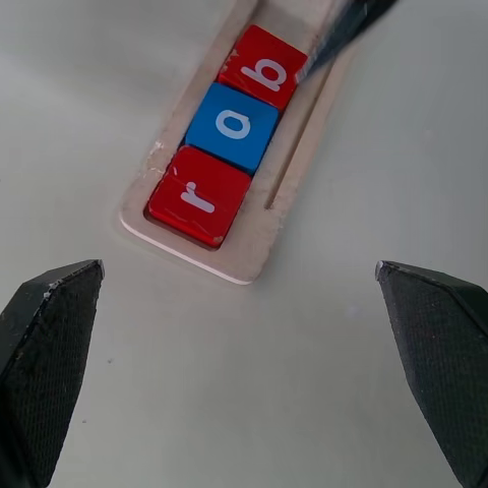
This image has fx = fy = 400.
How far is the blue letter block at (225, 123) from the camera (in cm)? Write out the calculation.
Physical size: about 3.1 cm
Edges: (198, 110), (268, 143)
Apparent size = sqrt((268 - 198)^2 + (143 - 110)^2) = 77 px
Distance = focal length * physical size / apparent size = 400 * 3.1 / 77 = 16.1 cm
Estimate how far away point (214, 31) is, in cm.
18.2
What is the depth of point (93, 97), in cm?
16.5
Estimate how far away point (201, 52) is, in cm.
17.8
